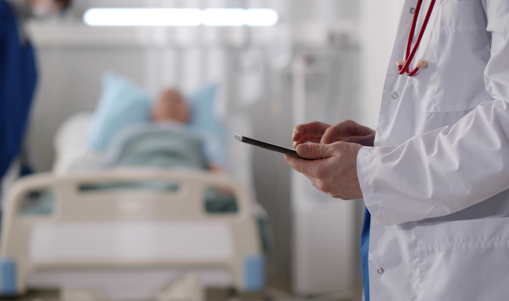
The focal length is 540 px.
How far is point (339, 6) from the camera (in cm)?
269.7
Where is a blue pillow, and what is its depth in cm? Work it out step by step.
Location: (117, 109)
Opposite edges: (92, 148), (134, 83)
Size in pixels = √((134 − 92)² + (148 − 83)²) = 77 px
Real size ≈ 38.7 cm
Distance from the camera = focal length × real size ÷ size in pixels = 540 × 38.7 ÷ 77 = 271.4 cm
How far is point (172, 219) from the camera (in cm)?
196.5
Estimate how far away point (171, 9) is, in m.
2.747
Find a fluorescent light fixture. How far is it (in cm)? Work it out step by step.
Location: (179, 17)
Opposite edges: (83, 16), (278, 17)
Size in pixels = √((278 − 83)² + (17 − 16)²) = 195 px
Real size ≈ 99.4 cm
Distance from the camera = focal length × real size ÷ size in pixels = 540 × 99.4 ÷ 195 = 275.3 cm
